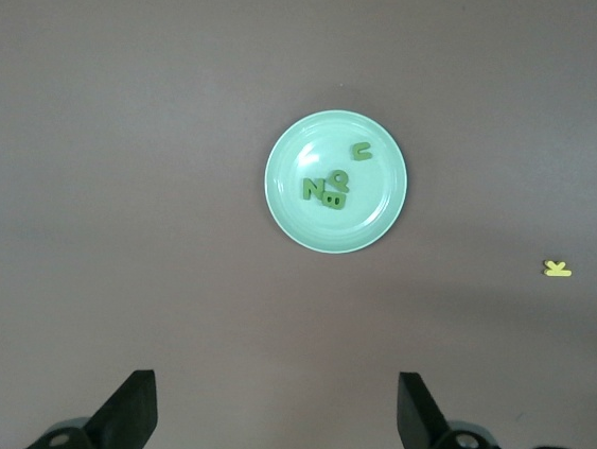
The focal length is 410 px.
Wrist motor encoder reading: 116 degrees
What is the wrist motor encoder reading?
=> The wrist motor encoder reads 116 degrees.
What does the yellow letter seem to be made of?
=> It seems to be made of plastic or foam.
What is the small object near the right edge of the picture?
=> It is a yellow piece shaped like the letter K.
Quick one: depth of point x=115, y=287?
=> About 66.7cm.
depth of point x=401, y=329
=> Approximately 62.2cm.
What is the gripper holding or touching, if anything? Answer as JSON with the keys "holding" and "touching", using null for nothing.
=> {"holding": null, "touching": null}
